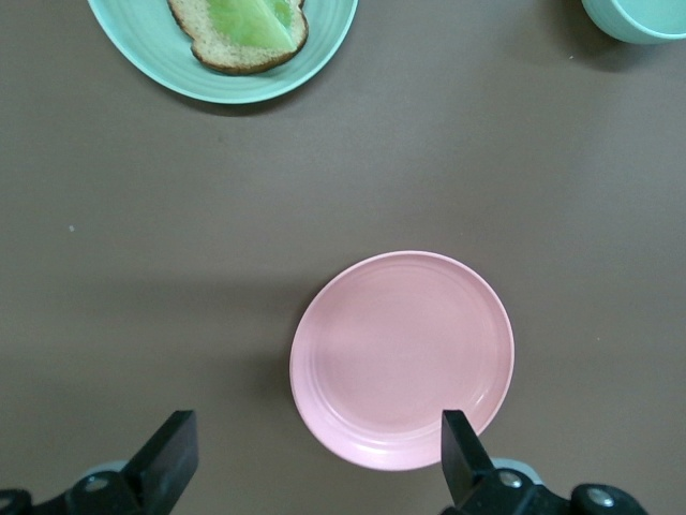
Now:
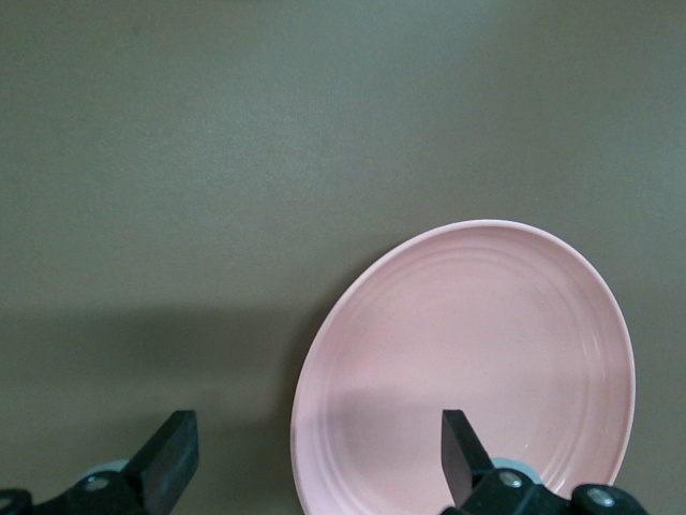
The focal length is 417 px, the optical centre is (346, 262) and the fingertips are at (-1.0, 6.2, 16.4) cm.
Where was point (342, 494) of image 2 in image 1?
[324, 405]
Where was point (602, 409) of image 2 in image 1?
[493, 373]
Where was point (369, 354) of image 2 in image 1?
[342, 323]
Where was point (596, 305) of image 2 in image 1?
[491, 308]
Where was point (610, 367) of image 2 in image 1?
[500, 348]
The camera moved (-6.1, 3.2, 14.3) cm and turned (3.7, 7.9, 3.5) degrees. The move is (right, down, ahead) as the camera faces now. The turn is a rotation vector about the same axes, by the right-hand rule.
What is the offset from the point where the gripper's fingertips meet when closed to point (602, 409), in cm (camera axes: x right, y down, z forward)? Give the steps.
Same point in image 1: (493, 373)
Lens distortion: small
Corrected for the turn = (493, 373) rotated by (-3.7, -7.9, -3.5) degrees = (440, 390)
Shift in x = 440 - 602 = -162 px
Pixels from centre = 440 - 346 = 94 px
Depth = (focal length × move right - pixels from centre × move ahead) / shift = (417 × (-6.1) - 94 × 14.3) / (-162) = (-2543.7 - 1344.2) / (-162) = -3887.9 / (-162) = 24.0 cm
Right of the camera ≈ 15.0 cm
Down from the camera ≈ 8.6 cm
Offset = (right, down, depth) - fingertips = (15.0, 8.6, 24.0) - (-1.0, 6.2, 16.4) = (16.0, 2.4, 7.6) cm
Between the fingers? no
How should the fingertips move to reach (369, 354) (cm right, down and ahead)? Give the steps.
Same point in image 1: (342, 323)
Lens distortion: small
Corrected for the turn = (342, 323) rotated by (-3.7, -7.9, -3.5) degrees = (288, 354)
Shift in x = 288 - 369 = -81 px
Pixels from centre = 288 - 346 = -58 px
Depth = (focal length × move right - pixels from centre × move ahead) / shift = (417 × (-6.1) - (-58) × 14.3) / (-81) = (-2543.7 - (-829.4)) / (-81) = -1714.3 / (-81) = 21.2 cm
Right of the camera = (x - centre x) × depth / focal length = (369 - 346) × 21.2 / 417 = 1.2 cm
Down from the camera = (y - centre y) × depth / focal length = (354 - 262) × 21.2 / 417 = 4.7 cm
Offset = (right, down, depth) - fingertips = (1.2, 4.7, 21.2) - (-1.0, 6.2, 16.4) = (2.2, -1.5, 4.8) cm
Between the fingers? no
